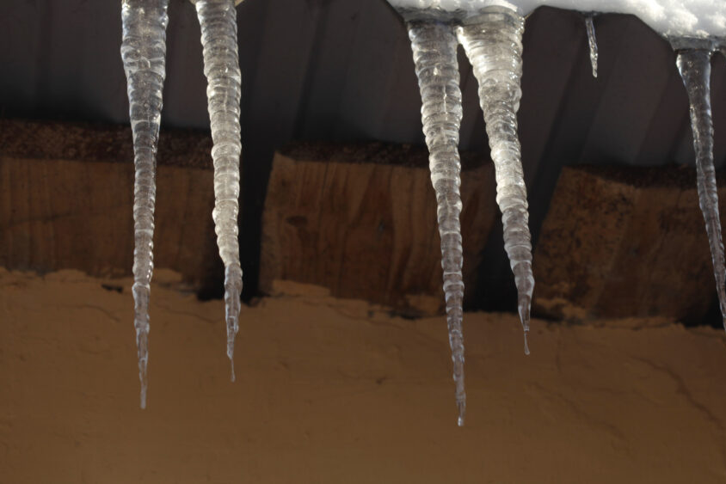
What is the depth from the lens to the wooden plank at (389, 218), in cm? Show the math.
Edge pixels: (260, 228), (492, 228)
Actual size parallel to the image plane ≈ 16.5 cm
Size in pixels = 492 - 260 = 232 px
Focal length ≈ 2730 px
Depth = focal length * actual size / size in pixels = 2730 * 16.5 / 232 = 194.2 cm
